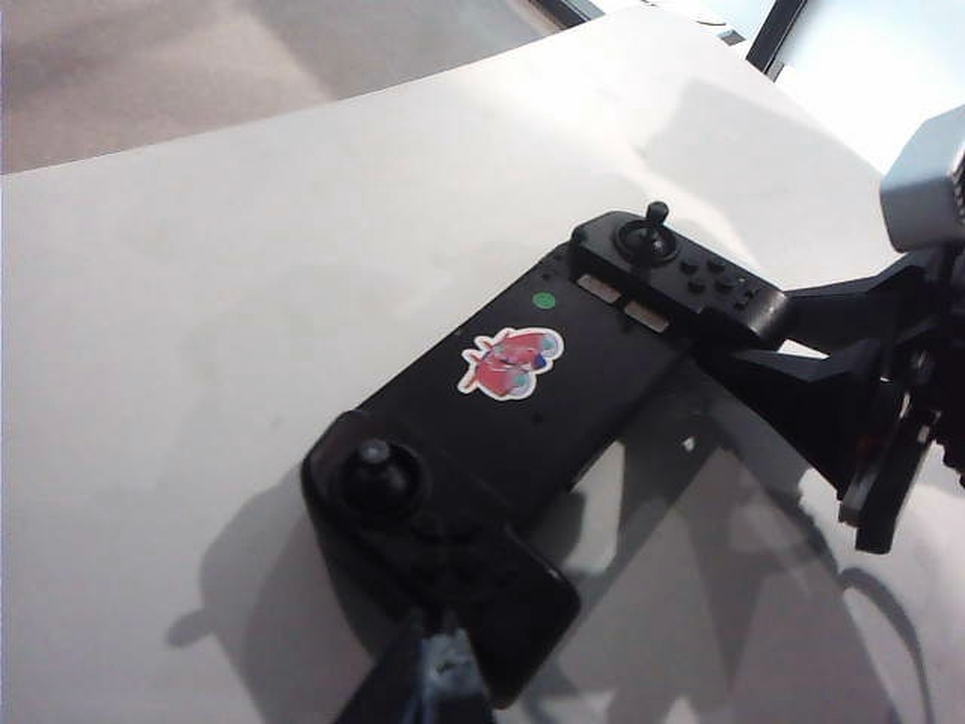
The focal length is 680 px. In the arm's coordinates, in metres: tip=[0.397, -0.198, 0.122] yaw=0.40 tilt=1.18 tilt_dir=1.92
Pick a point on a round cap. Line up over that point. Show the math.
Round cap: at (379, 469)
Spot straight below the gripper: below the picture
Error right in the picture ≈ -0.016 m
Error up in the picture ≈ 0.082 m
Picture right, in the arm's axes = (cos(yaw), sin(yaw)) = (cos(0.40), sin(0.40)) = (0.921, 0.389)
Picture up, in the arm's axes = (-sin(yaw), cos(yaw)) = (-0.389, 0.921)
Move = error right × picture right + error up × picture up = -0.016 × (0.921, 0.389) + 0.082 × (-0.389, 0.921) = (-0.047, 0.069) m
Target = tip + move = (0.397, -0.198) + (-0.047, 0.069) = (0.350, -0.129) m
Distance to move = √((-0.047)² + 0.069²) = 0.083 m
Lined up before moving (within 0.02 m)? 0.083 ≥ 0.02, so no
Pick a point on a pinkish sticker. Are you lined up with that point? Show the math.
Pinkish sticker: at (513, 361)
Spot straight below the gripper: below the picture
Error right in the picture ≈ 0.031 m
Error up in the picture ≈ 0.148 m
Picture right, in the arm's axes = (cos(yaw), sin(yaw)) = (cos(0.40), sin(0.40)) = (0.921, 0.389)
Picture up, in the arm's axes = (-sin(yaw), cos(yaw)) = (-0.389, 0.921)
Move = error right × picture right + error up × picture up = 0.031 × (0.921, 0.389) + 0.148 × (-0.389, 0.921) = (-0.029, 0.148) m
Target = tip + move = (0.397, -0.198) + (-0.029, 0.148) = (0.368, -0.050) m
Distance to move = √((-0.029)² + 0.148²) = 0.151 m
Lined up (within 0.02 m)? 0.151 ≥ 0.02, so no
